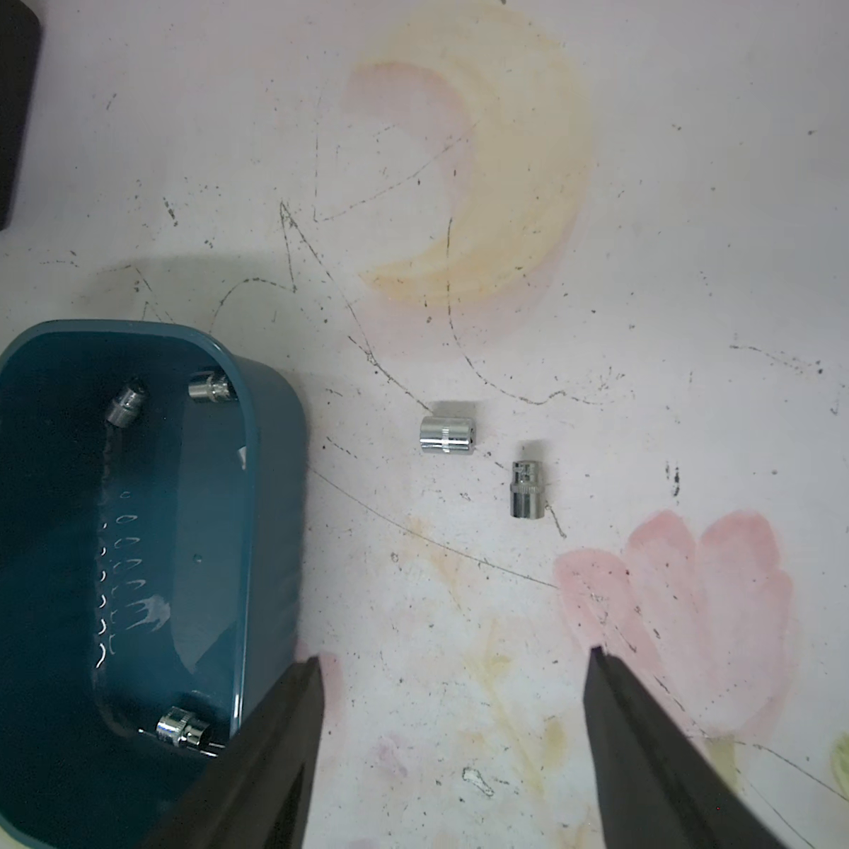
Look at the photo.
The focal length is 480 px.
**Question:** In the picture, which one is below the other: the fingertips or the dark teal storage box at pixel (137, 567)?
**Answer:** The fingertips

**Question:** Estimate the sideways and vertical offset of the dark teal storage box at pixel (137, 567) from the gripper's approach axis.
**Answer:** 19.6 centimetres to the left, 12.4 centimetres down

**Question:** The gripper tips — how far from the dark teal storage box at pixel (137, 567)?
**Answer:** Approx. 28.4 centimetres

